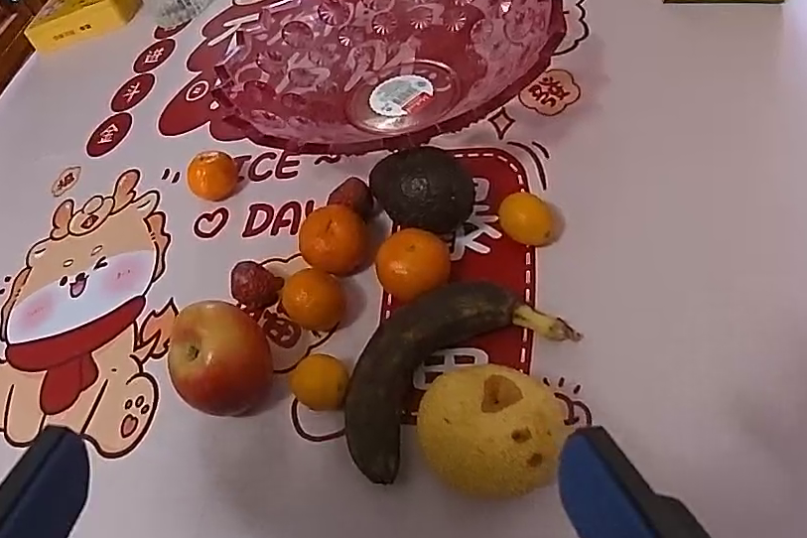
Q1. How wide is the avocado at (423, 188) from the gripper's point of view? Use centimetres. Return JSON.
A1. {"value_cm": 5.5}

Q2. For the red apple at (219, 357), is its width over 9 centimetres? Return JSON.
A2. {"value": false}

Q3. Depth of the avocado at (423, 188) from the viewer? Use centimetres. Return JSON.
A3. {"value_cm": 36.8}

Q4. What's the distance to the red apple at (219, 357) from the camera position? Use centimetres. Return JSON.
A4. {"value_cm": 33.6}

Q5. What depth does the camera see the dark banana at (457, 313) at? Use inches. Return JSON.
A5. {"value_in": 13.1}

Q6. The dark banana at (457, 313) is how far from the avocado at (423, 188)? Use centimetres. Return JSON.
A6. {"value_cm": 8.3}

